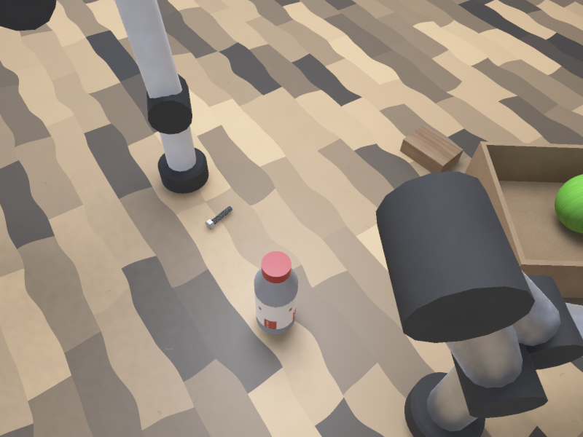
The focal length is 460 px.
Which has the larger depth value, the bolt seen at [218, 218] or the spot at [544, 18]? the spot at [544, 18]
Work out which of the spot at [268, 170] and the bottle seen at [275, 293] is closer to the camera. the bottle seen at [275, 293]
depth check: the block seen at [431, 150] vs the spot at [504, 413], which is farther the block seen at [431, 150]
Distance, the block seen at [431, 150] to the bottle seen at [275, 293]? 0.370m
ok so the spot at [26, 202] and the spot at [317, 14], which one is further away from the camera in this shot the spot at [317, 14]
How far is the spot at [173, 169] from me, looking through this camera? 0.641m
From where this photo was taken, how far away is the spot at [411, 315]? 0.195m
